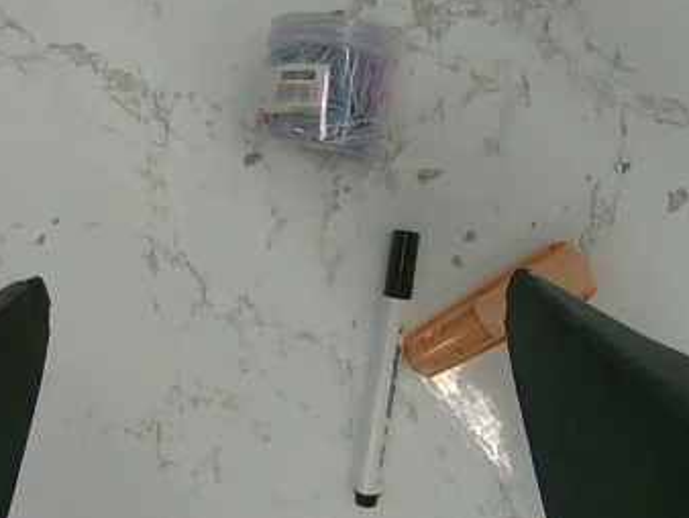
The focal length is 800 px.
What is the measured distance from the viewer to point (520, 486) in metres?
0.354

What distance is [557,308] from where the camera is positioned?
127 mm

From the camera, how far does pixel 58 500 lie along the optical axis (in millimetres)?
407

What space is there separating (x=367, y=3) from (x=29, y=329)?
0.281 metres

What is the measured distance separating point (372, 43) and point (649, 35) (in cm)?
12.1

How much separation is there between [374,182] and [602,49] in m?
0.115

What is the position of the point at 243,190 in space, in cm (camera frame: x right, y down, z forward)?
(-5.0, -3.4, 38.7)

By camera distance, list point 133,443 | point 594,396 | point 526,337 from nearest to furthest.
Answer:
point 594,396 < point 526,337 < point 133,443

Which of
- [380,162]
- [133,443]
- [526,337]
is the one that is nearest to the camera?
[526,337]

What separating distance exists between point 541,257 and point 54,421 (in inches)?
10.04

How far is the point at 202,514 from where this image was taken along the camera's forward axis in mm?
388

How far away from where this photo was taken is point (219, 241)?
0.390 m

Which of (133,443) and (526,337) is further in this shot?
(133,443)

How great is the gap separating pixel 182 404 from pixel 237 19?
0.193m

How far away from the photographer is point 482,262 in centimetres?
36.0

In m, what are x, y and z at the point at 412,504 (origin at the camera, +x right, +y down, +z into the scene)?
(0.029, 0.107, 0.365)

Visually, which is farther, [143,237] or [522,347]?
[143,237]

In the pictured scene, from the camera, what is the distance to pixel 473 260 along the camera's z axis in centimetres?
36.1

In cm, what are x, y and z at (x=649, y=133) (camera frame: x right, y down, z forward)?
(12.9, -5.4, 34.5)

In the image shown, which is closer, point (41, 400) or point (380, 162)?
point (380, 162)

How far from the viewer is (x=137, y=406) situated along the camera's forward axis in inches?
15.65

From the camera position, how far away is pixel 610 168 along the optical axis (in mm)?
348

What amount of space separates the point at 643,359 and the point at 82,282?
0.349 meters
